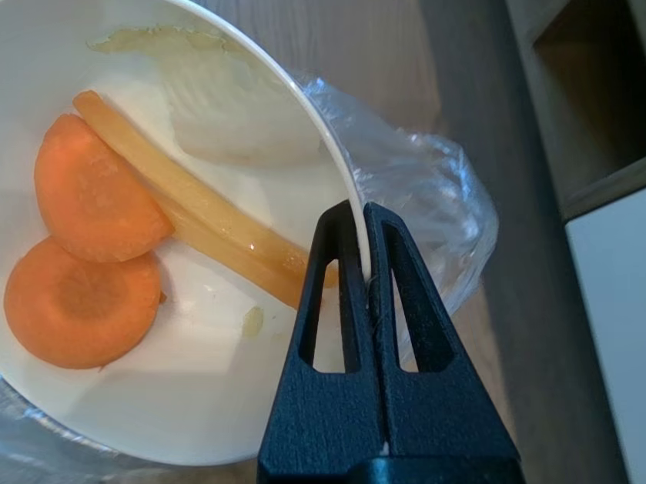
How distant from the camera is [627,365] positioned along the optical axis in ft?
1.458

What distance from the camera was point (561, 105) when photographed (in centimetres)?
52.4

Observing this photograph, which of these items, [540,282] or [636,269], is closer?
[636,269]

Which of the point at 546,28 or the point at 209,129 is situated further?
the point at 546,28

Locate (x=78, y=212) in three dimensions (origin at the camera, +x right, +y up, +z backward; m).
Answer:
(-0.079, 0.009, -0.159)

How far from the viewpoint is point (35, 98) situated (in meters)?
0.146

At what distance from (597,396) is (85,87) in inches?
24.80

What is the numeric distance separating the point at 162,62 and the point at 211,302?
3.48 inches

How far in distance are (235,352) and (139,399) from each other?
0.119 ft

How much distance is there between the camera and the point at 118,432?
164mm

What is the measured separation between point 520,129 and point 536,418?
371 mm

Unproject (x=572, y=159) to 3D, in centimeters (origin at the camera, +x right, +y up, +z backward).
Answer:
(25.2, 8.4, -50.2)

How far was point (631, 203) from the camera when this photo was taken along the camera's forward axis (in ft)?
1.357

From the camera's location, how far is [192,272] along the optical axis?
0.614ft

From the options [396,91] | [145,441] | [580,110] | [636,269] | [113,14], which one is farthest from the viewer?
[396,91]

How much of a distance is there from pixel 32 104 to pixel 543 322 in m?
0.590

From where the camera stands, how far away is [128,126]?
156 mm

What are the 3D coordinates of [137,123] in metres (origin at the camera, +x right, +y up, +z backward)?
(-0.059, 0.038, -0.157)

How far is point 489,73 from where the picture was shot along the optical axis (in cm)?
69.4

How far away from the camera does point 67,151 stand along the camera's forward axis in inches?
6.13

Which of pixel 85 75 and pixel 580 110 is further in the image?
pixel 580 110

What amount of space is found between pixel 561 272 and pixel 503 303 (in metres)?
0.091

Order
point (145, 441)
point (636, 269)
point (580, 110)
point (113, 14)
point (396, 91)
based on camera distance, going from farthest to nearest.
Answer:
point (396, 91), point (580, 110), point (636, 269), point (145, 441), point (113, 14)
